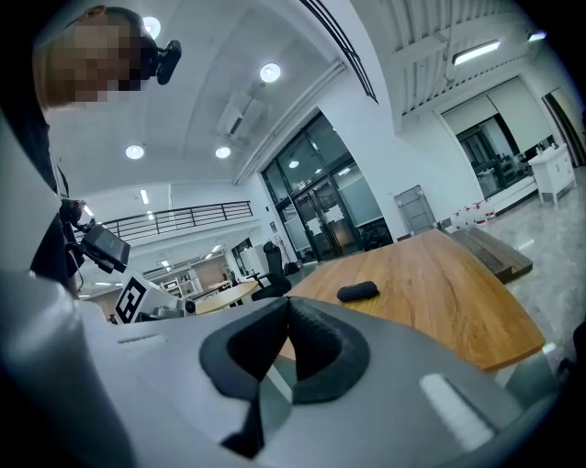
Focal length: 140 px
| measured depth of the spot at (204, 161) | 14.8 feet |
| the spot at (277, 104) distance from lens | 11.1 feet |
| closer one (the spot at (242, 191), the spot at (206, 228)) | the spot at (206, 228) |
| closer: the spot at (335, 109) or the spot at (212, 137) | the spot at (335, 109) |
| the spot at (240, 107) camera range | 9.9 feet |
